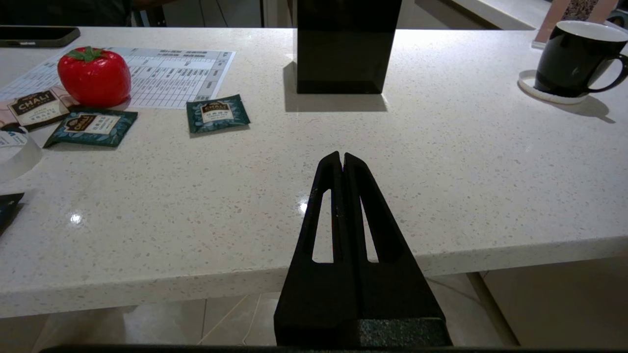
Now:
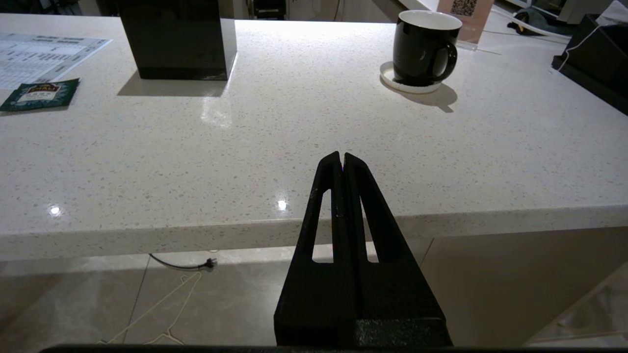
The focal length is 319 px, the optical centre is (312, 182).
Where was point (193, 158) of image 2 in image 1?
[413, 178]
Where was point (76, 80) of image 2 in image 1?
[238, 97]
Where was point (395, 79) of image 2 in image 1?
[541, 90]
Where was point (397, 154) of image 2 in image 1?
[598, 168]
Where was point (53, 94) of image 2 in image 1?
[230, 112]
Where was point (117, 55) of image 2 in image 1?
[252, 69]
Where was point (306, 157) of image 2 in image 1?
[517, 174]
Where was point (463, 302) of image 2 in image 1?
[553, 305]
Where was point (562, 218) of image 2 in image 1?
out of view
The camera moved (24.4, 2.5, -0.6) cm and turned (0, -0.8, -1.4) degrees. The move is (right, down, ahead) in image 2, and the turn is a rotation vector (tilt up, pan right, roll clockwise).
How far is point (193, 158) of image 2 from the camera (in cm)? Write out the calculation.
Same point in image 1: (413, 178)
Lens distortion: small
Without the rotation = (413, 178) rotated by (0, 0.8, 1.4) degrees = (418, 181)
Shift in x = 418 - 193 = 225 px
Pixels from centre = 418 - 312 = 106 px
Depth = (focal length * move right - pixels from centre * move ahead) / shift = (319 * 24.4 - 106 * (-0.6)) / 225 = (7783.6 - (-63.6)) / 225 = 7847.2 / 225 = 34.9 cm
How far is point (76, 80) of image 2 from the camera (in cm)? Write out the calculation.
Same point in image 1: (238, 97)
Lens distortion: small
Without the rotation = (238, 97) rotated by (0, 0.8, 1.4) degrees = (245, 96)
Shift in x = 245 - 76 = 169 px
Pixels from centre = 245 - 312 = -67 px
Depth = (focal length * move right - pixels from centre * move ahead) / shift = (319 * 24.4 - (-67) * (-0.6)) / 169 = (7783.6 - 40.2) / 169 = 7743.4 / 169 = 45.8 cm
